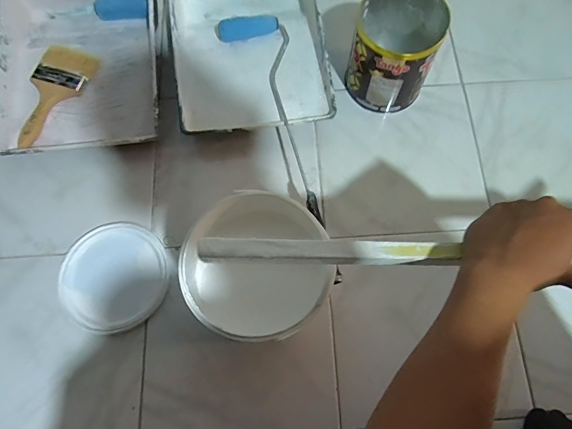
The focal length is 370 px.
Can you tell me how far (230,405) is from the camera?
22.77 inches

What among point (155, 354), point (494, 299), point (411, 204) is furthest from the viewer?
point (411, 204)

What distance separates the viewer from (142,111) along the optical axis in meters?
0.727

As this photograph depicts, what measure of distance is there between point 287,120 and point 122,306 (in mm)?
422

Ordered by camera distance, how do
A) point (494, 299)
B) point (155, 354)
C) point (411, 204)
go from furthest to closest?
point (411, 204)
point (155, 354)
point (494, 299)

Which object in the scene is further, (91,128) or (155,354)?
(91,128)

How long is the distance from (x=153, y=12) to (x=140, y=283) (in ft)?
1.706

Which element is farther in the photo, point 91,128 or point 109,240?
point 91,128

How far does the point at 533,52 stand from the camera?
0.771 m

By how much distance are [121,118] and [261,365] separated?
1.695 feet

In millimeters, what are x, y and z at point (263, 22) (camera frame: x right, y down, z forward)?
(-44, -390, 765)

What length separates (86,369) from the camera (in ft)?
1.958

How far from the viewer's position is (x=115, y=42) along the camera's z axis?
0.808m

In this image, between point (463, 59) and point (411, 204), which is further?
point (463, 59)

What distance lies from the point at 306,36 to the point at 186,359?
656mm

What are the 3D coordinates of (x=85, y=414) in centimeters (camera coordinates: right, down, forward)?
(-30.4, 30.5, 57.8)

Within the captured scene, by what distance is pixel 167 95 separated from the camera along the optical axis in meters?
0.757

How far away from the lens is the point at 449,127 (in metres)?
0.724

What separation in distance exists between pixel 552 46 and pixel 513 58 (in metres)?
0.082

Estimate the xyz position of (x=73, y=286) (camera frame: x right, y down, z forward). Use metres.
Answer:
(-0.351, 0.120, 0.632)

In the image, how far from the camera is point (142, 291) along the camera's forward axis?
2.058 ft

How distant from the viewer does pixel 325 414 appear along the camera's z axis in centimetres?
56.9

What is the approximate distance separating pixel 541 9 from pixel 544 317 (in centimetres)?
68.4
